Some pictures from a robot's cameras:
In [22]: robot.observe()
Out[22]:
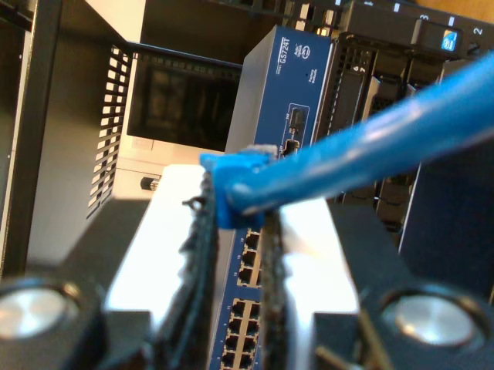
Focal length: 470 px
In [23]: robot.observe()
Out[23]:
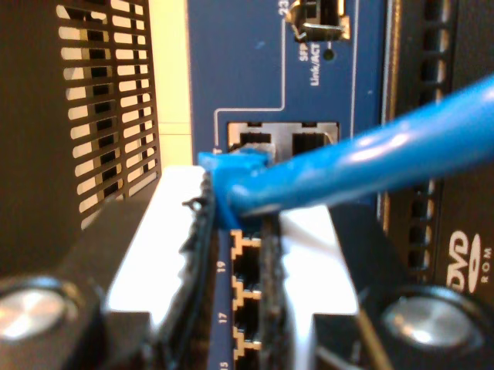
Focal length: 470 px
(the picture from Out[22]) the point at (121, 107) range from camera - 68.9cm.
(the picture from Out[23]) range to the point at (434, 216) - 10.1cm.
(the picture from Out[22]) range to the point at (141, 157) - 260.2cm.
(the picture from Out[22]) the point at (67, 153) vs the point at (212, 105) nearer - The point at (67, 153).
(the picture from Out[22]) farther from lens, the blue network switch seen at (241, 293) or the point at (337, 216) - The blue network switch seen at (241, 293).
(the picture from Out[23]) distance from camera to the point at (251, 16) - 10.6cm.
